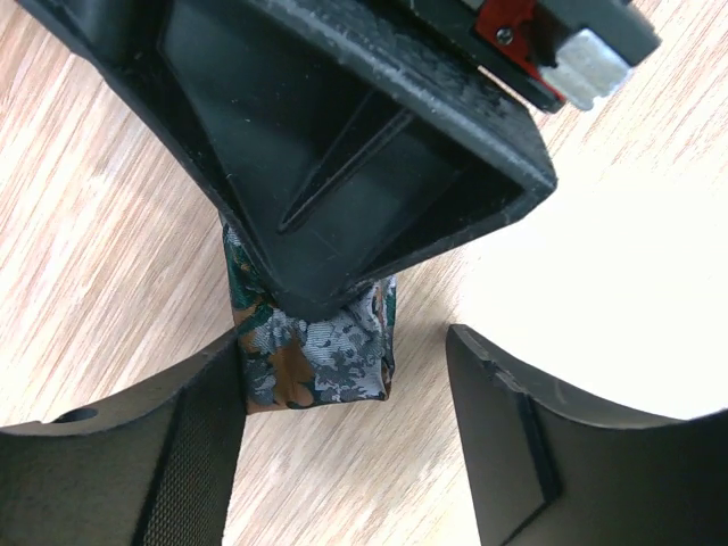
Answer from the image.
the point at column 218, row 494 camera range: 107 millimetres.
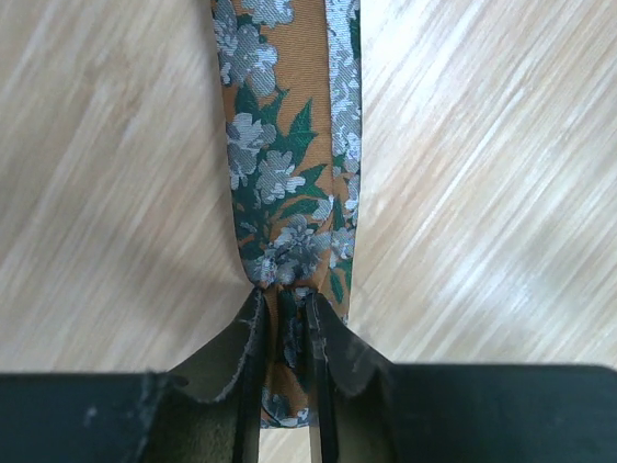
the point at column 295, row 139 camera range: 123 millimetres.
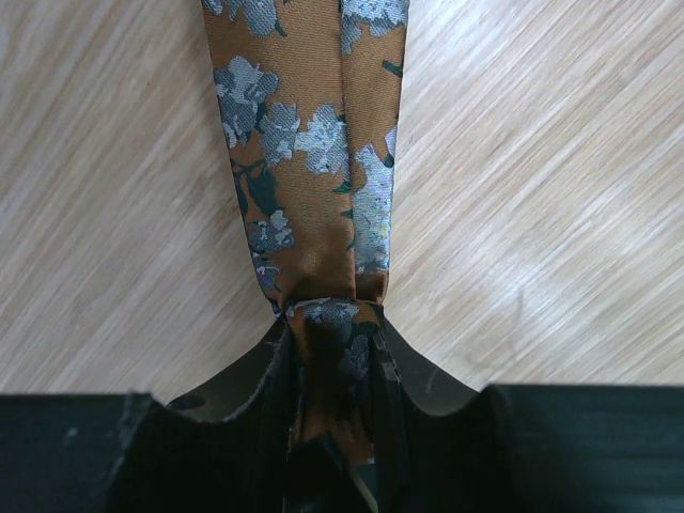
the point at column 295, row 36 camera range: 101 millimetres.
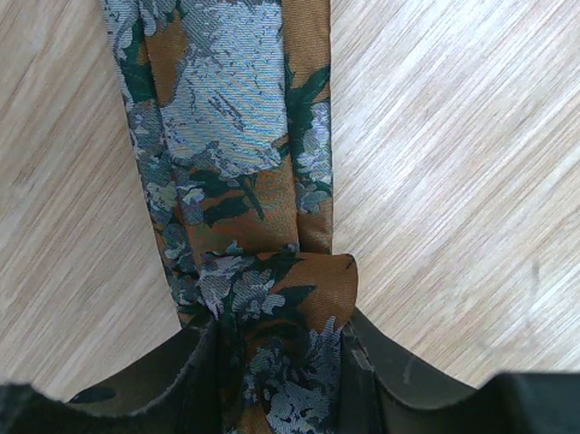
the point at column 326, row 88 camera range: 126 millimetres.
